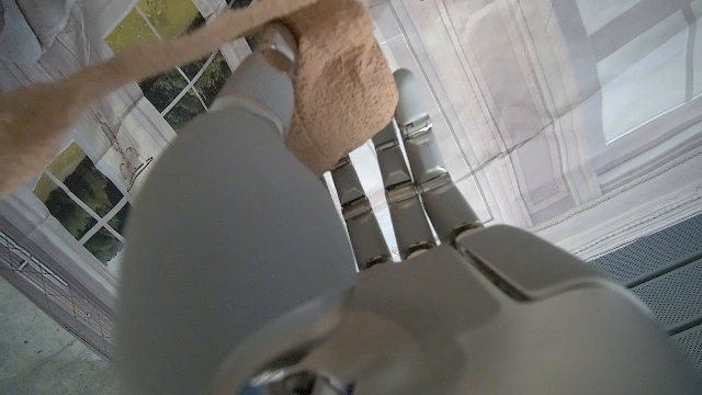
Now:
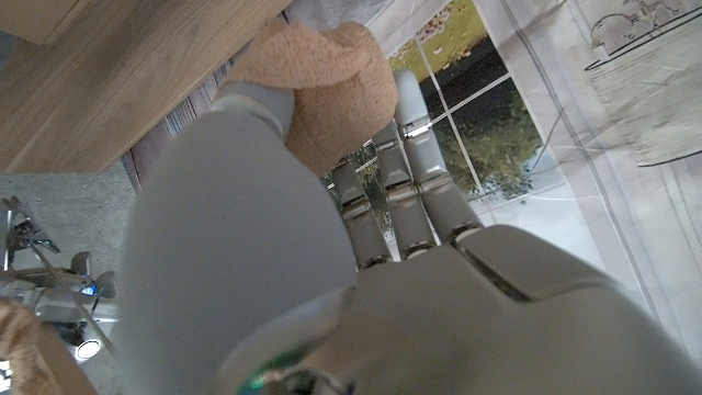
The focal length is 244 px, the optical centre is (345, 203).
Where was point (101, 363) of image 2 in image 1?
out of view
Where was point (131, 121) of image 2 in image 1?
out of view
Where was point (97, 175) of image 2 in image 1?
out of view
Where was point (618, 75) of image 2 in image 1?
out of view
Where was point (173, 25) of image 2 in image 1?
out of view
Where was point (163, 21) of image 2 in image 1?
out of view
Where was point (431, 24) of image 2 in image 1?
out of view
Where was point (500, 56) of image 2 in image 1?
out of view
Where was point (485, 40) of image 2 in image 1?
out of view
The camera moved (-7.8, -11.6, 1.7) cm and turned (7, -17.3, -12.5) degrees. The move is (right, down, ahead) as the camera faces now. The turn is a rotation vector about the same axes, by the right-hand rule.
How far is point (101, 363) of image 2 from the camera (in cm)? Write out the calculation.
In image 1: out of view, so can't triangulate
Depth ≈ 61.2 cm
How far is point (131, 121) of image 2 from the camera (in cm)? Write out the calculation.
In image 1: out of view, so can't triangulate
Depth ≈ 56.9 cm
